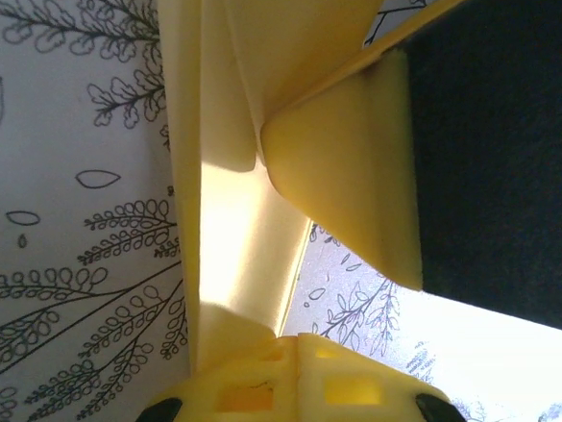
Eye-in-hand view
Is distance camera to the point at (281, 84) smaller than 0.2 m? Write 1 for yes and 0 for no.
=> 1
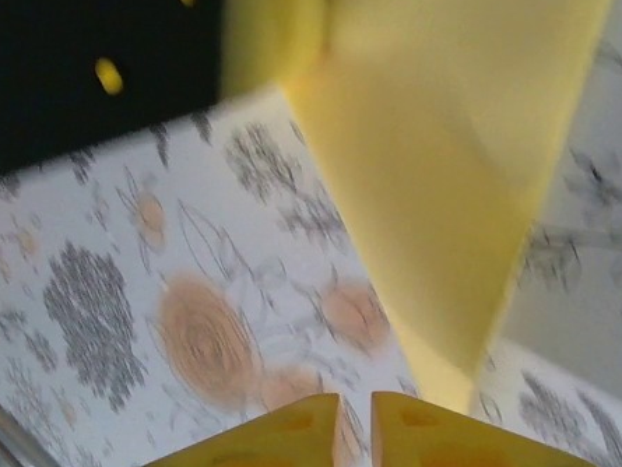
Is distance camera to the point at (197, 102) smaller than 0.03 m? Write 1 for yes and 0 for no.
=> 0
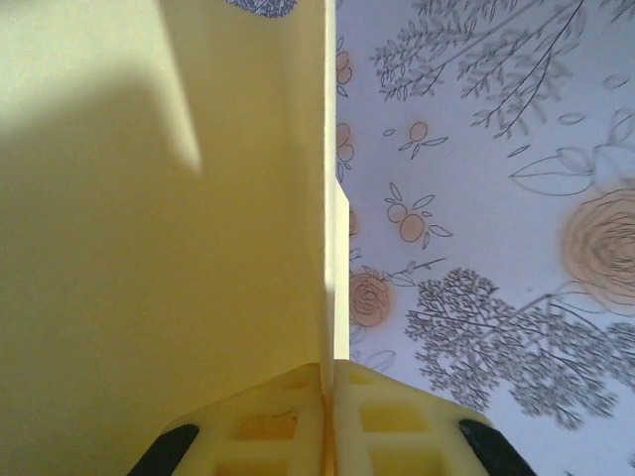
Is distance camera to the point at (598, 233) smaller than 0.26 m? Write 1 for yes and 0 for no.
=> 1
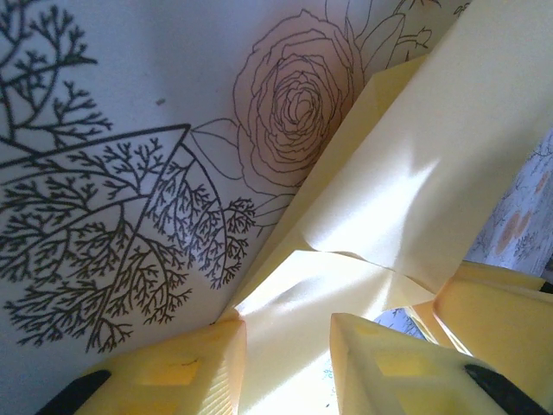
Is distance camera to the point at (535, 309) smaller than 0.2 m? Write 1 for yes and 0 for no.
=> 1
